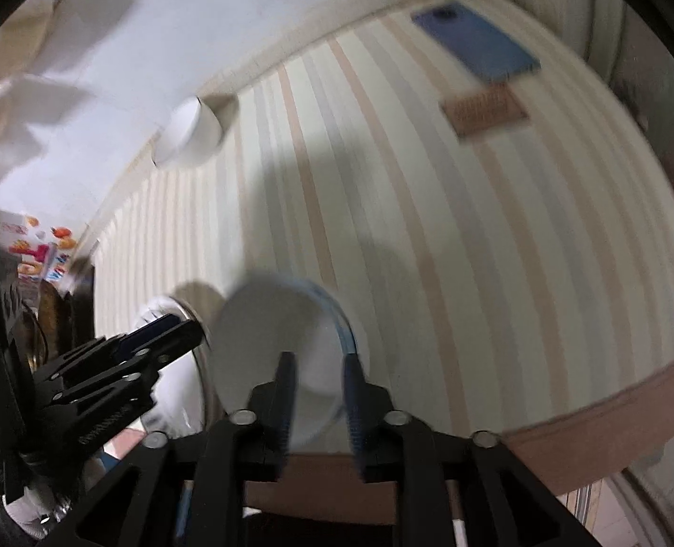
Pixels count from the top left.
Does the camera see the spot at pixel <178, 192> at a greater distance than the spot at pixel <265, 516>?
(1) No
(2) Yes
(2)
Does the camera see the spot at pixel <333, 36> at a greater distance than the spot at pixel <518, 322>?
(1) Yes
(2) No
(1)
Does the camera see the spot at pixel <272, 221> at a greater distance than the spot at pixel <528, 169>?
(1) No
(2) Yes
(2)
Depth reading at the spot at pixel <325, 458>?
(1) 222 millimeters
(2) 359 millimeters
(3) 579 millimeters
(1)
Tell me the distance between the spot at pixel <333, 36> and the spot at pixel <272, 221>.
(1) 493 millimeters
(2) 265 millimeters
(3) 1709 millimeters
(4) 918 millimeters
(2)
